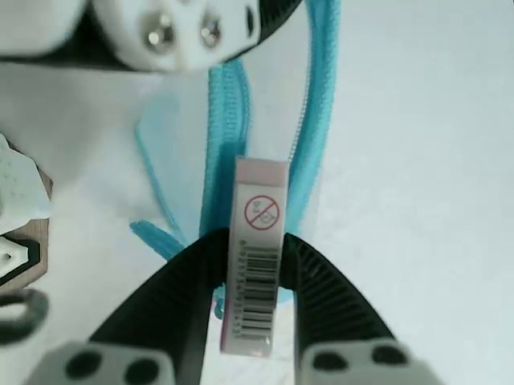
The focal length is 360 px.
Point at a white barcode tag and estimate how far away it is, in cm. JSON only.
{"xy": [255, 241], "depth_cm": 12.4}
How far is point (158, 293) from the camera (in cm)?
10.0
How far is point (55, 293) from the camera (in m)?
0.24
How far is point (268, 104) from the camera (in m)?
0.27
